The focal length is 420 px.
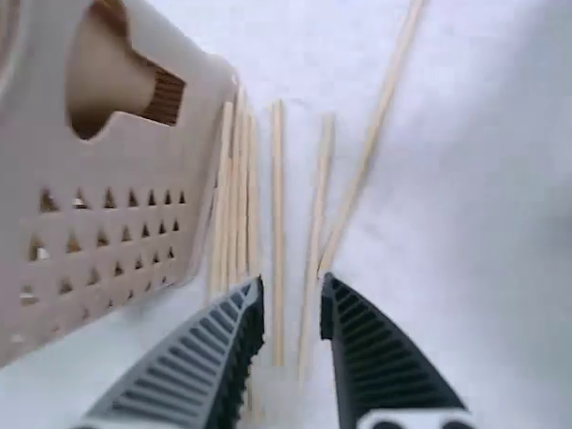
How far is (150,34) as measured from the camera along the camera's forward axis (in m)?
0.17

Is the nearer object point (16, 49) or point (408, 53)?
point (16, 49)

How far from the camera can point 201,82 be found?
0.709 feet

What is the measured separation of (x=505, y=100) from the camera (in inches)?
8.61

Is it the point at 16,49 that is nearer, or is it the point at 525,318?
the point at 16,49

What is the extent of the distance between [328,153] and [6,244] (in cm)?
16.1

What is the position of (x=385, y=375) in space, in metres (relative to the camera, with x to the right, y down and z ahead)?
(0.021, 0.035, 0.093)

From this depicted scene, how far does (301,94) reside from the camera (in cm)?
23.9

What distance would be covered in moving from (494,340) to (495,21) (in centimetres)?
16.5

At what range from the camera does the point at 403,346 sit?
100 mm

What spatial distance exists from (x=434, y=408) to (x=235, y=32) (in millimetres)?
223

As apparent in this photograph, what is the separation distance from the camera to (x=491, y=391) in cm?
23.2

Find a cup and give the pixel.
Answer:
(122, 70)

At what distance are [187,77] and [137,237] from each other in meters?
0.08

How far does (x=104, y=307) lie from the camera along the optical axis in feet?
0.61

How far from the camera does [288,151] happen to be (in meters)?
0.24

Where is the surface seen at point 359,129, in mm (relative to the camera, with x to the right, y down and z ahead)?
(41, -47, 235)

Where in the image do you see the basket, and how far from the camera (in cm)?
[103, 235], 17.2 cm

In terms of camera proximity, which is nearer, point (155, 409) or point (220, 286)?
point (155, 409)
